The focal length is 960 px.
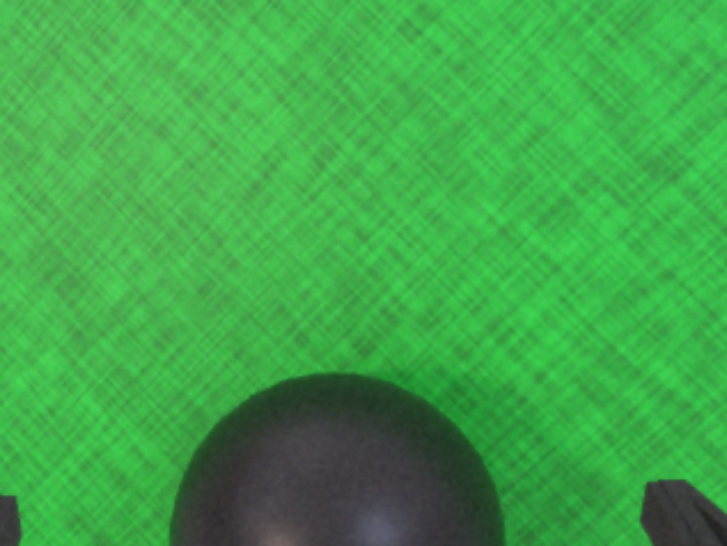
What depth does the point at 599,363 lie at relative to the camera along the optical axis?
217mm

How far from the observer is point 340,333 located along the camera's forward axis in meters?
0.225

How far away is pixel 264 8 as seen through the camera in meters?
0.222

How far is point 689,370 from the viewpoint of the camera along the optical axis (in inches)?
8.46

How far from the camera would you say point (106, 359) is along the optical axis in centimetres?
23.4

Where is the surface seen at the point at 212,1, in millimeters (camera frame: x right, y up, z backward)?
(-36, 64, -223)

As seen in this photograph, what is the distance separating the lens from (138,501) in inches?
9.26

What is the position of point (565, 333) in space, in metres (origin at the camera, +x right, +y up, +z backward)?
(0.044, -0.013, -0.218)

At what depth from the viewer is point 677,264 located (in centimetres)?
21.4

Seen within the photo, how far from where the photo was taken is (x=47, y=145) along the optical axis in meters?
0.232
